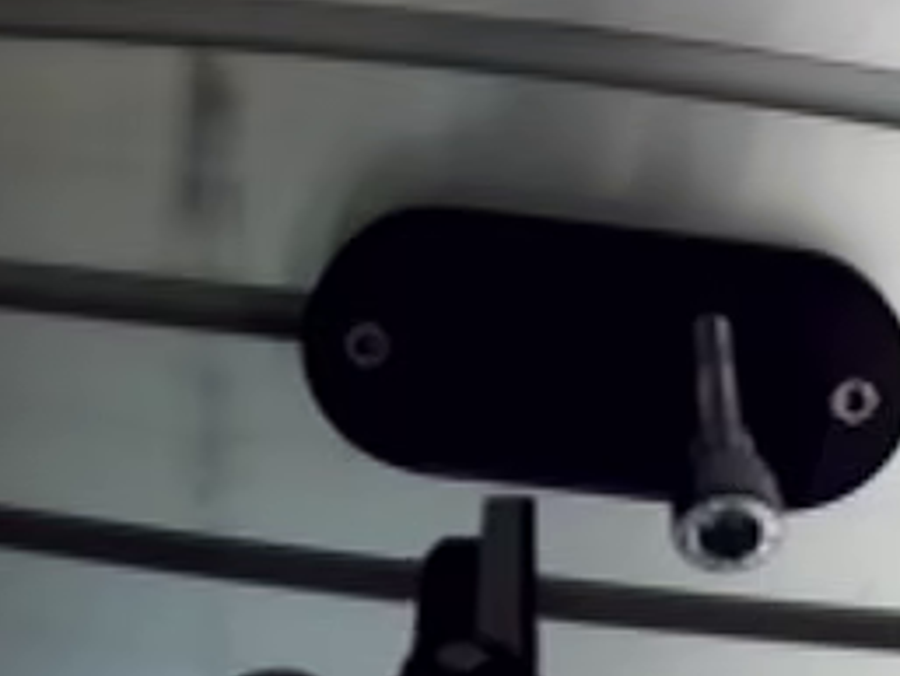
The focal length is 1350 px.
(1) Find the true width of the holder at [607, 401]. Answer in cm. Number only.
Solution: 4.6
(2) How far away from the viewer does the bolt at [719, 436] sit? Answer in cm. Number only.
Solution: 19.3
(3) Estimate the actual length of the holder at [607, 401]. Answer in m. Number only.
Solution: 0.101
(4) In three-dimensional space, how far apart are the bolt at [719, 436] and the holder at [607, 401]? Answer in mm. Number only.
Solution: 30
